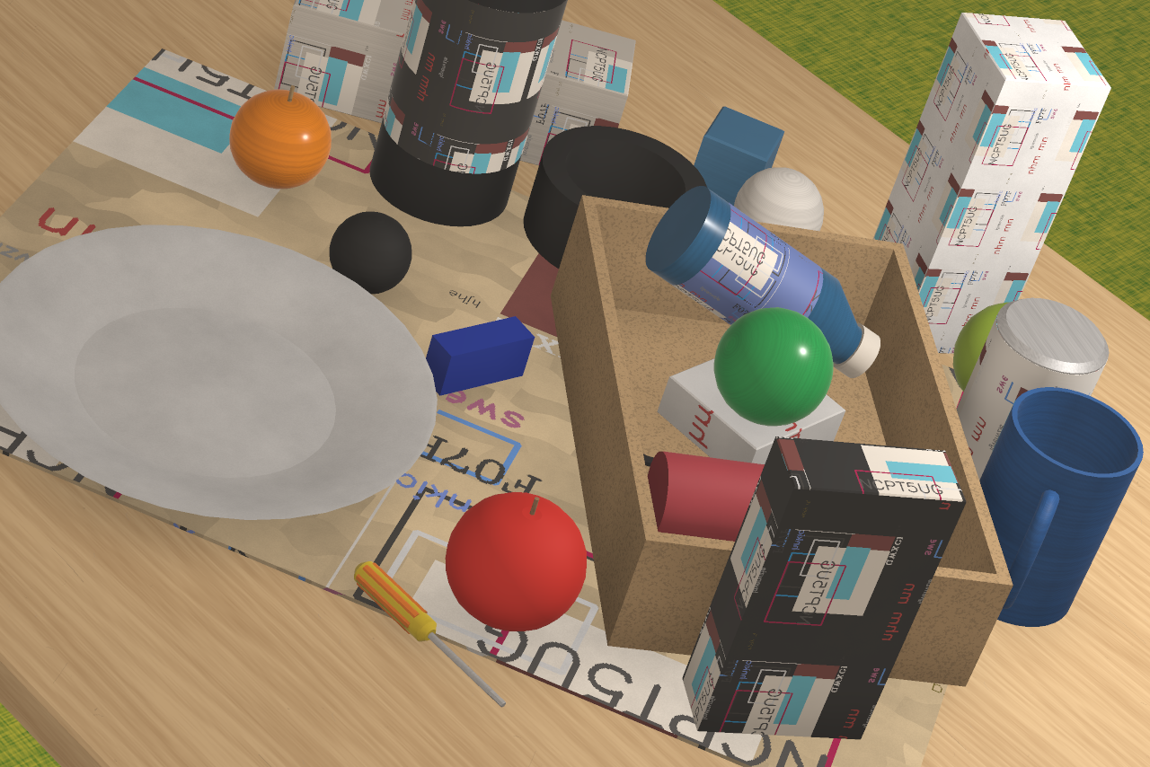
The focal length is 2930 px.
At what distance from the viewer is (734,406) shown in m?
1.635

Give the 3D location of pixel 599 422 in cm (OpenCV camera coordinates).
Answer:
(1.3, 2.1, 160.2)

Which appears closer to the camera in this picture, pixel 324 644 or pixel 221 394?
pixel 324 644

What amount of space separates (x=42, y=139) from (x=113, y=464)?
31.0 cm

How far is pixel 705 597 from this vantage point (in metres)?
1.510

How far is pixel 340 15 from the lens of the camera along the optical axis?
1.816m

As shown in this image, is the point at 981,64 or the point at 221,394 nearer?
the point at 221,394

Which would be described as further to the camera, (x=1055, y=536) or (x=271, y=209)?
(x=271, y=209)

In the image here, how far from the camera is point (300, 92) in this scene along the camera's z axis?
1.850 metres

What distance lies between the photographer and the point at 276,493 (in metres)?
1.534

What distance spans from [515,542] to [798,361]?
227 millimetres

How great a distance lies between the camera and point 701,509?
5.166 ft

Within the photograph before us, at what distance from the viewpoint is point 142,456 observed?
1.541m

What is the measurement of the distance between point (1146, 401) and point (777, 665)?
465 mm

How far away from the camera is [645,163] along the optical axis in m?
1.825

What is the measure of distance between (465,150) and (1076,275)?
1.441ft

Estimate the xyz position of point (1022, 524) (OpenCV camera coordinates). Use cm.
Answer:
(24.2, 7.6, 158.6)
